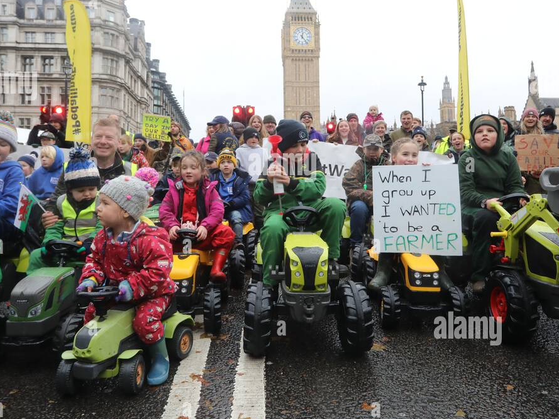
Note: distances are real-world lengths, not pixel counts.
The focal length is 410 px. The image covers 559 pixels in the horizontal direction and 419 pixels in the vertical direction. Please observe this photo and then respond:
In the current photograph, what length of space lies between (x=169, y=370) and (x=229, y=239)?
1.54 metres

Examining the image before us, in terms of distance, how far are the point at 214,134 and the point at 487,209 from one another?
5570 mm

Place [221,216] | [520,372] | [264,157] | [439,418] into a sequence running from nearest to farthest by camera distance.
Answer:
[439,418] < [520,372] < [221,216] < [264,157]

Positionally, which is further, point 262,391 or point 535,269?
point 535,269

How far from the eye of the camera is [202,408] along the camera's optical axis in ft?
8.28

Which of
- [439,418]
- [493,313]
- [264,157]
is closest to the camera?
[439,418]

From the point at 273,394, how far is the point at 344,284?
1.01m

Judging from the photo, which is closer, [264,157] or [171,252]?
[171,252]

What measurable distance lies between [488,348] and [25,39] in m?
67.5

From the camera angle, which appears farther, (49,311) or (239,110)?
(239,110)

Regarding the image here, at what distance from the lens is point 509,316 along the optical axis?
3.33 meters

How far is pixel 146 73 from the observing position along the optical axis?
249 feet

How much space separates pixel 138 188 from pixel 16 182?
1.65 meters

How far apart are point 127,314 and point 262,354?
3.51ft

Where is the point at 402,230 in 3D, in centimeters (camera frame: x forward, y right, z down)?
(393, 119, 20)

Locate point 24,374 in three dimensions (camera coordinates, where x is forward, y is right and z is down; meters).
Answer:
(3.01, -1.85, 1.19)

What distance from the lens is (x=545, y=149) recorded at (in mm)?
5901

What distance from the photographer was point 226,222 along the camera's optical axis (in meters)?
4.76

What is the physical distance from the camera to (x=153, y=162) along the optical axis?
899 centimetres

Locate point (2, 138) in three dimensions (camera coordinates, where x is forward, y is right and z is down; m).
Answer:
(3.84, -2.62, -0.68)

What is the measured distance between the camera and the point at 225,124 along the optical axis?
880 centimetres

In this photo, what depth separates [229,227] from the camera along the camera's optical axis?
4824 millimetres

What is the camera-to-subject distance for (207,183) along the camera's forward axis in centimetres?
453
